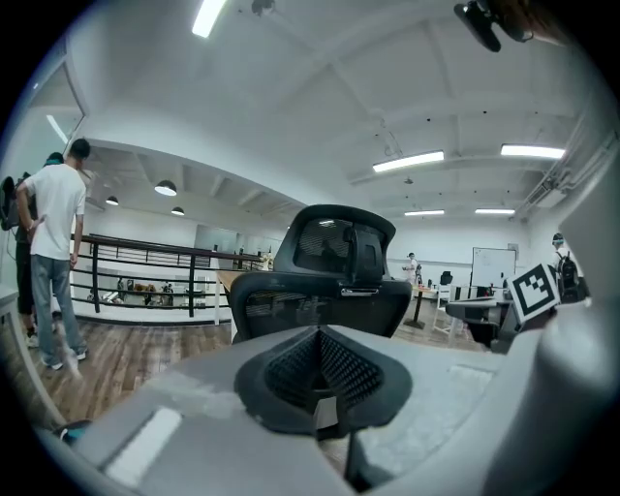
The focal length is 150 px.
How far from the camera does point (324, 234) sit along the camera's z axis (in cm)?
34.0

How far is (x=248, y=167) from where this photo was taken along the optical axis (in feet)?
6.416

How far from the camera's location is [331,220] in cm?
33.2

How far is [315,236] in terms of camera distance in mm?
340

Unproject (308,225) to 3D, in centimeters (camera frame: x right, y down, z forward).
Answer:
(-0.8, -5.8, 33.6)

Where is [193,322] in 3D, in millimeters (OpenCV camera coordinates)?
(-1508, 916, 1441)

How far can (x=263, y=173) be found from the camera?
212.5 cm

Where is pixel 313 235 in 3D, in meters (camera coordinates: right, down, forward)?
(0.003, -0.033, 0.340)

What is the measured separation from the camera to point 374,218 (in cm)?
34.4

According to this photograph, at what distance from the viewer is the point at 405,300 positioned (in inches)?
16.43

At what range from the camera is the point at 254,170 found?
2.023 m

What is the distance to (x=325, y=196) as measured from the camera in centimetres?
317.6
